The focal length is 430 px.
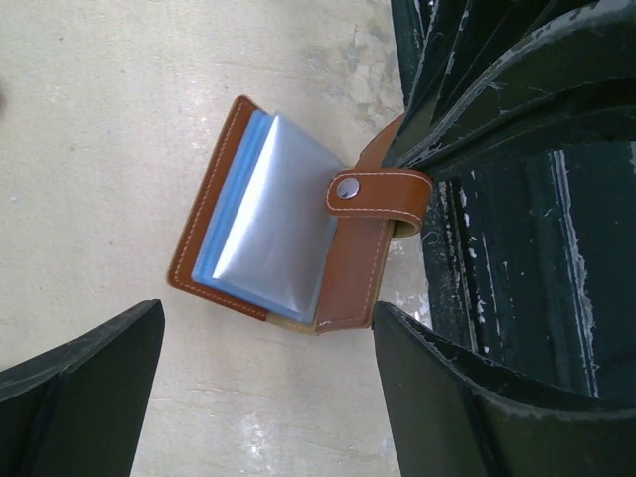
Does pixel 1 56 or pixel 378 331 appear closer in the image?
pixel 378 331

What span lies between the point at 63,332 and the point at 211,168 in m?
0.14

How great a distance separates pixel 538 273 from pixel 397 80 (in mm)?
147

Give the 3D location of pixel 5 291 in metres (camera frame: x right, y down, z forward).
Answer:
(-0.181, 0.031, 0.233)

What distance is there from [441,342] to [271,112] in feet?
0.64

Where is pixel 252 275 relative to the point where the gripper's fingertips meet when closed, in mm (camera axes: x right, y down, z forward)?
(-12, -9, 45)

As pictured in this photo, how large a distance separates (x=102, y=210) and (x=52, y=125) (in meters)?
0.06

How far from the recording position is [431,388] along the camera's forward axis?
0.303 ft

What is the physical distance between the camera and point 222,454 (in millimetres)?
242

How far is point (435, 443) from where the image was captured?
0.296ft

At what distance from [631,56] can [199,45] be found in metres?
0.23

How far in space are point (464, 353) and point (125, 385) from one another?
86mm

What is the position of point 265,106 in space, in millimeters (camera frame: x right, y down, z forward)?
(-32, -81, 260)

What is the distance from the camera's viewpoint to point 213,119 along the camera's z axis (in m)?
0.26

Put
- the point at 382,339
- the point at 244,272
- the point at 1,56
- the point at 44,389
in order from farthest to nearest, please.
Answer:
the point at 1,56 → the point at 244,272 → the point at 382,339 → the point at 44,389

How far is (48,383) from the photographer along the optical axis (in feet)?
0.25

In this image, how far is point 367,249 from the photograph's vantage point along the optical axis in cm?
17.7

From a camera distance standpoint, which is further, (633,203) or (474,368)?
(633,203)

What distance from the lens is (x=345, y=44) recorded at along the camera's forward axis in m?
0.27

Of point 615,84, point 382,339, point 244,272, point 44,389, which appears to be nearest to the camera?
point 44,389

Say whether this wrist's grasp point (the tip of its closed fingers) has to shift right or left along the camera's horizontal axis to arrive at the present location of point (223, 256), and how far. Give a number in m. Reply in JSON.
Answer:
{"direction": "left", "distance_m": 0.024}

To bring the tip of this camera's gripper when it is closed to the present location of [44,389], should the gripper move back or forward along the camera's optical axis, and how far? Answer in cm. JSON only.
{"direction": "back", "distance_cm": 7.4}

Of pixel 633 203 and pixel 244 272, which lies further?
pixel 633 203

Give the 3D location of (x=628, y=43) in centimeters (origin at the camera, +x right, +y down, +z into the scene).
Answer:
(6.0, -3.8, 8.6)

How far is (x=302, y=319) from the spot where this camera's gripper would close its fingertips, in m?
0.06

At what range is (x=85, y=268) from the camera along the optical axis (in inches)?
9.45

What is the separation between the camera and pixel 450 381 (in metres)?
0.08
